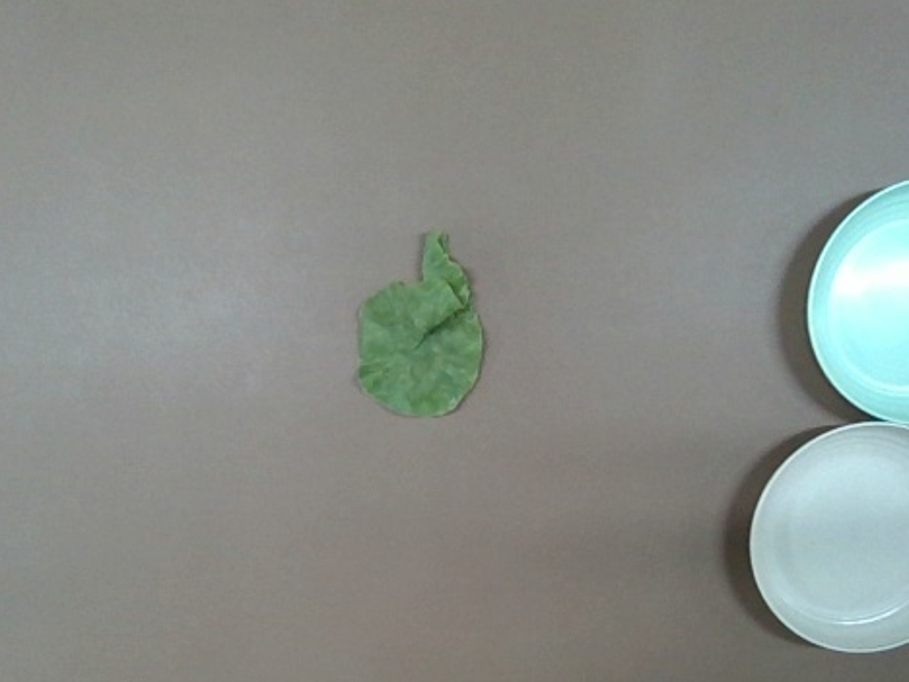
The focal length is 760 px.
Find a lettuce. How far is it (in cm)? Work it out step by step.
Location: (420, 344)
Opposite edges: (360, 324), (480, 324)
Apparent size = 480 - 360 = 120 px
Actual size: about 10.0 cm
Distance from the camera = focal length * actual size / apparent size = 760 * 10.0 / 120 = 63.3 cm
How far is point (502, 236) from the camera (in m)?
0.620
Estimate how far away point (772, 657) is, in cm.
66.3
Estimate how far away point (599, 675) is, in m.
0.667
